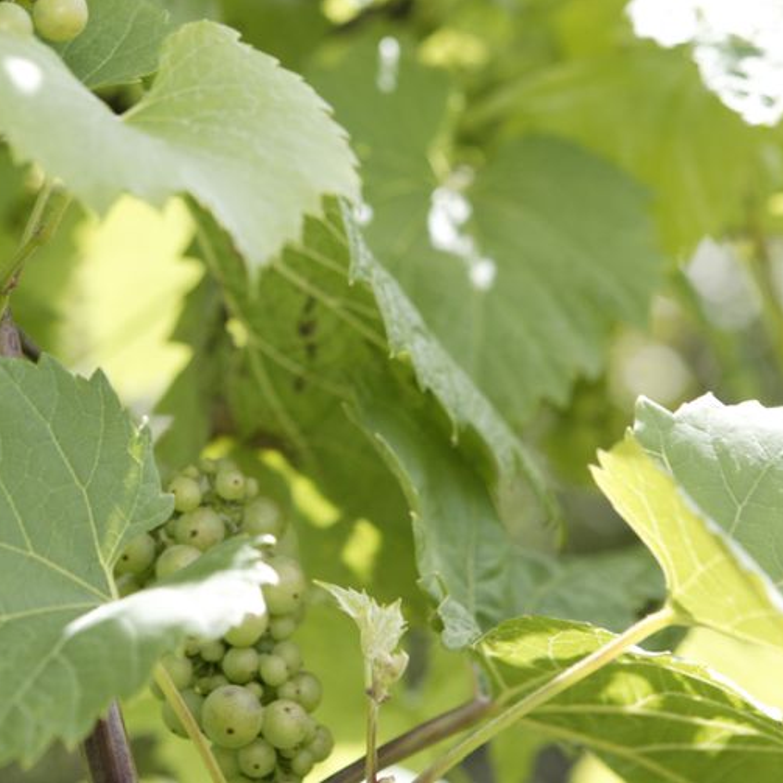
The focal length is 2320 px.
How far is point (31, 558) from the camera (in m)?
0.44
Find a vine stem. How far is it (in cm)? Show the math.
Pixel: (548, 693)
Edge pixels: (414, 782), (673, 609)
Size in the image = √((673 − 414)² + (782 − 609)²) = 311 px
True size ≈ 5.9 cm
Distance = focal length × true size ÷ size in the image = 2320 × 5.9 ÷ 311 = 44.0 cm
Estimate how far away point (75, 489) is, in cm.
45.0
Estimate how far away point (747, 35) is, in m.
0.58
